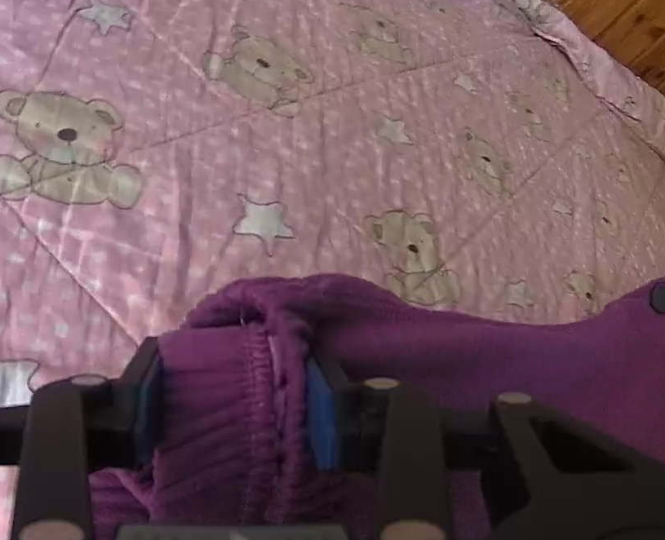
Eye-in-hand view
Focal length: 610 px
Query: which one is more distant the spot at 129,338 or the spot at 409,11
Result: the spot at 409,11
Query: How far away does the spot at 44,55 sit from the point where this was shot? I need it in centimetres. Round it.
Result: 21 cm
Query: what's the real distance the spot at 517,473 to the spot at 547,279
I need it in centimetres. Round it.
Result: 32 cm
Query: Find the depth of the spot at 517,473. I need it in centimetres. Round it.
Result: 8 cm
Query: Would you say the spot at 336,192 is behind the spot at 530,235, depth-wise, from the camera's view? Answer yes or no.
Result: no
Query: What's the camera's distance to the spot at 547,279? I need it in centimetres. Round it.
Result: 38 cm
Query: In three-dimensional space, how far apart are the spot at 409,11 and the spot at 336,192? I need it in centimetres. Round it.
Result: 24 cm
